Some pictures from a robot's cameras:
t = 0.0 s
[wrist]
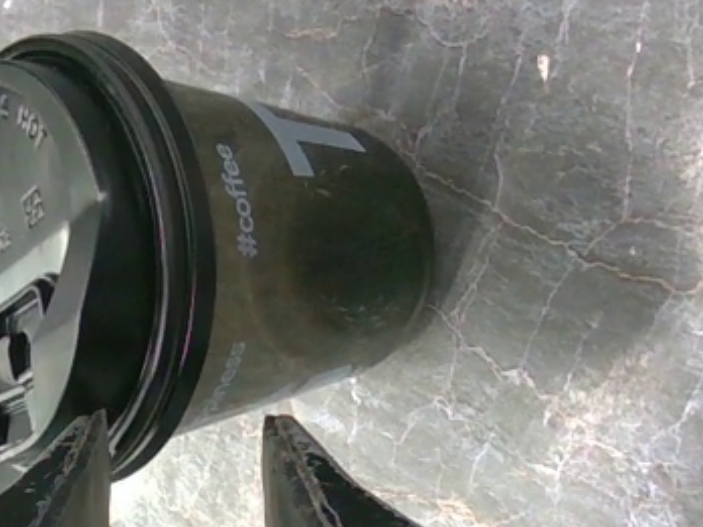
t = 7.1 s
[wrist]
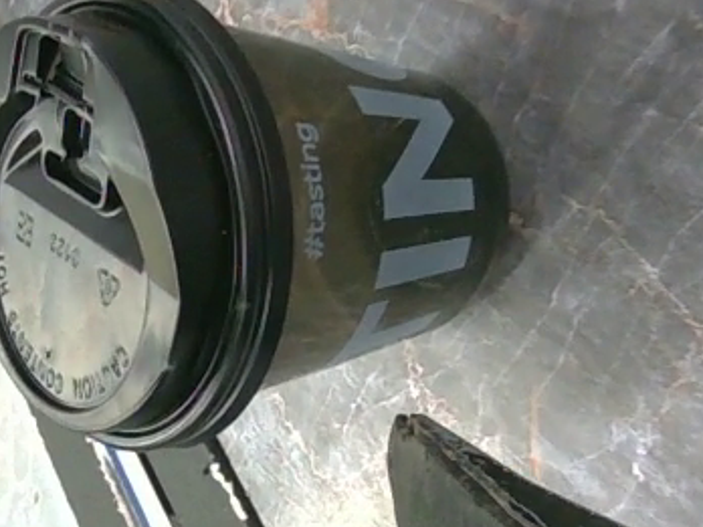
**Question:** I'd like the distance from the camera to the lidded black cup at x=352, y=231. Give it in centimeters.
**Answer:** 16.1 cm

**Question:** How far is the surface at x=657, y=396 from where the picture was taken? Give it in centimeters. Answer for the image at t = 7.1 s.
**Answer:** 19.6 cm

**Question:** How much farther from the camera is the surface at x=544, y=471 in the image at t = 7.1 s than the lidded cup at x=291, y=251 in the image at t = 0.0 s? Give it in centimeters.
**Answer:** 4.1 cm

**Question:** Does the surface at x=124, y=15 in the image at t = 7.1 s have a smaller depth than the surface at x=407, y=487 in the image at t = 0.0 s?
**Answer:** yep

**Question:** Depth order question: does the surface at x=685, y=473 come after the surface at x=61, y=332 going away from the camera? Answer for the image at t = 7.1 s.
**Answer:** yep

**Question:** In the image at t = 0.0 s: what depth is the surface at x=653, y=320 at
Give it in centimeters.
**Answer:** 18.9 cm

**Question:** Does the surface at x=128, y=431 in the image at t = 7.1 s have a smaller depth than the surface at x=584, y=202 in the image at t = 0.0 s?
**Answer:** yep

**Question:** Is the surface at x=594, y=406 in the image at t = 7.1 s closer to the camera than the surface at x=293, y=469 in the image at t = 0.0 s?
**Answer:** nope

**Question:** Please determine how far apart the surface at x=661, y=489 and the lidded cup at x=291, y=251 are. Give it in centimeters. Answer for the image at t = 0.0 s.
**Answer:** 9.0 cm

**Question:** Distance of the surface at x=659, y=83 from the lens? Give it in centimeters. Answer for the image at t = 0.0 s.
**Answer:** 18.7 cm

